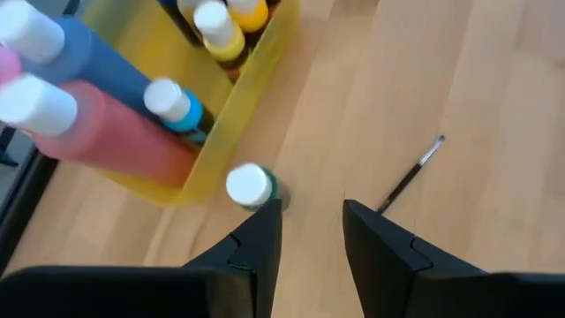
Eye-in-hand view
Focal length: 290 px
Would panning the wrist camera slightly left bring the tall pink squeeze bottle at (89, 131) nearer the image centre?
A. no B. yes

B.

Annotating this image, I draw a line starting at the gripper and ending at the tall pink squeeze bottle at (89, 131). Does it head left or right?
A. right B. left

B.

